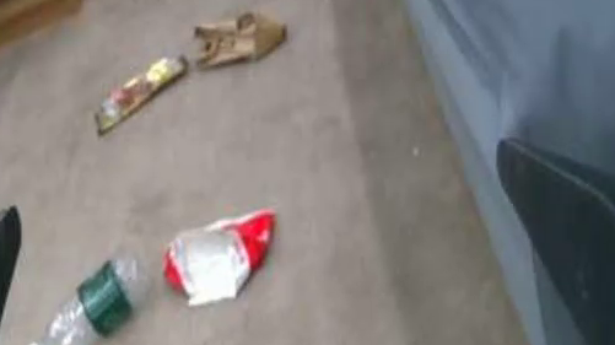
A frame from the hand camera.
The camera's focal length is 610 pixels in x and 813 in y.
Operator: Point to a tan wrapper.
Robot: <238, 39>
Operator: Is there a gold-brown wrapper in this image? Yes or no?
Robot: yes
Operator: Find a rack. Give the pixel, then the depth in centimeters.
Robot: not in the image
